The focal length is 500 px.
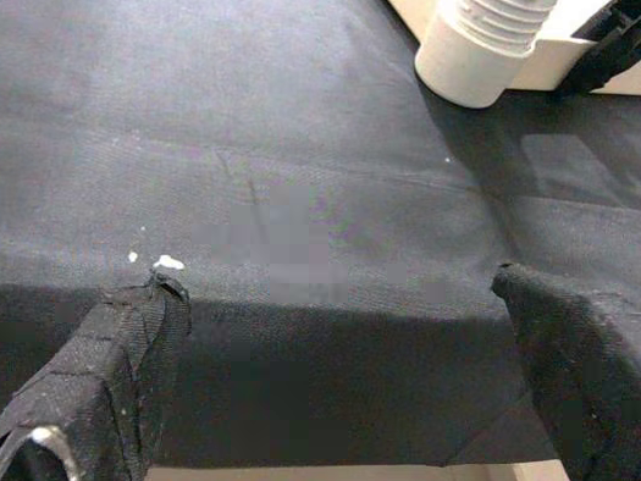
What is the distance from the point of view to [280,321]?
0.547 feet

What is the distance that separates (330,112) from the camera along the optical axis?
23.5 cm

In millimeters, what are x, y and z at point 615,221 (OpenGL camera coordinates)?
(153, 10, -255)

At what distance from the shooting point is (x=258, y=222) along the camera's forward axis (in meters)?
0.18

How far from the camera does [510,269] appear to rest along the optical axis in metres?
0.10

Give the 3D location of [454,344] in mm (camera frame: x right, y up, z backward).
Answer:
(52, -40, -189)

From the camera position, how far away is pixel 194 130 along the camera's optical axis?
199 millimetres

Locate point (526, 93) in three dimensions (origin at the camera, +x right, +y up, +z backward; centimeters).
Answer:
(13.0, 9.3, -31.1)

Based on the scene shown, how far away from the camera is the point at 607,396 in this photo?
70mm

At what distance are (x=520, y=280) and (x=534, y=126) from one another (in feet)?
0.73

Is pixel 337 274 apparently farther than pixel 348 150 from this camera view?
No

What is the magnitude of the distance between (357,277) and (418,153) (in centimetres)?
8.7

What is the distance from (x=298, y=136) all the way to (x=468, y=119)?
109mm

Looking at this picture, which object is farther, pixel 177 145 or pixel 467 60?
pixel 467 60

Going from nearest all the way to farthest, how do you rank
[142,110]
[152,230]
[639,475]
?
[639,475]
[152,230]
[142,110]

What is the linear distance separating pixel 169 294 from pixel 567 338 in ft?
0.23

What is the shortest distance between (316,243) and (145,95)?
0.10 metres

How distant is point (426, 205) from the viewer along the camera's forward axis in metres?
0.21

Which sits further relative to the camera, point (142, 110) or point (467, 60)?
point (467, 60)

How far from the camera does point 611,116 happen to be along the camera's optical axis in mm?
328

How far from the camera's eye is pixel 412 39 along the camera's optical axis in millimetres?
311

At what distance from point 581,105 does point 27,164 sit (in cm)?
32.1

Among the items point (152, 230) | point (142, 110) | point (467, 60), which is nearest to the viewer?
point (152, 230)
